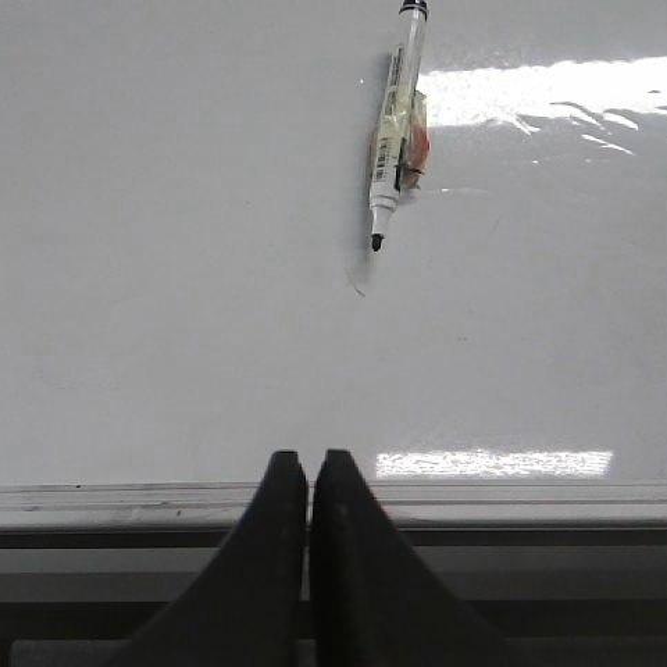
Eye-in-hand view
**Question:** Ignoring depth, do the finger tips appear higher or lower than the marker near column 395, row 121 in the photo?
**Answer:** lower

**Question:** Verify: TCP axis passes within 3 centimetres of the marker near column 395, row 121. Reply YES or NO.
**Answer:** NO

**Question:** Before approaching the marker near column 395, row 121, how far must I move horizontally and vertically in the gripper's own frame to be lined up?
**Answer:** right by 4.6 centimetres; up by 3.8 centimetres

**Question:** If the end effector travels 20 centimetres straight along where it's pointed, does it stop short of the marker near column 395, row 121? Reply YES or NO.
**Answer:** YES

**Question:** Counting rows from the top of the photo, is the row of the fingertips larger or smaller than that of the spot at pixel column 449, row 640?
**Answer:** smaller

